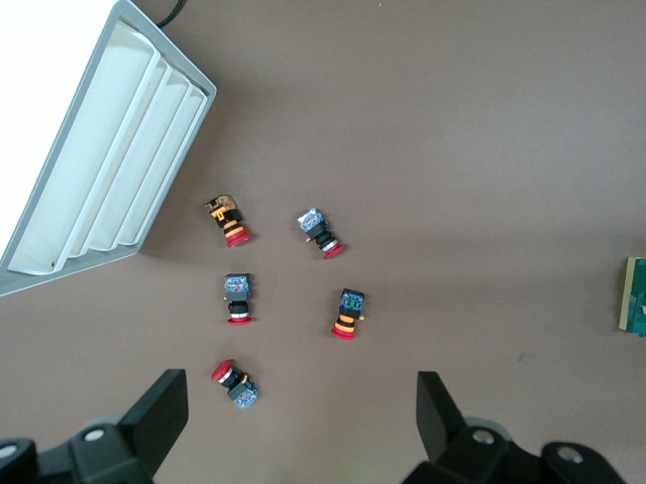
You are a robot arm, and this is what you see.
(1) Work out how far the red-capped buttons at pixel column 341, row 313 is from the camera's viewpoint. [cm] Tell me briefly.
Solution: About 60.9 centimetres.
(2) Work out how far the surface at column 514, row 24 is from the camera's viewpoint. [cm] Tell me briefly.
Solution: About 58.6 centimetres.
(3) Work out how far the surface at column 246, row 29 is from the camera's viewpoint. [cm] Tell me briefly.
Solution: About 58.2 centimetres.
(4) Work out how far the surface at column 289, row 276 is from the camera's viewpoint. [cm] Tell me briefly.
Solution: About 62.9 centimetres.
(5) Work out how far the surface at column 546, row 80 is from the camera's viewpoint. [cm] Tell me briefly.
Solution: About 59.6 centimetres.
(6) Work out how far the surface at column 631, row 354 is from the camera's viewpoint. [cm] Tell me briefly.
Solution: About 65.4 centimetres.
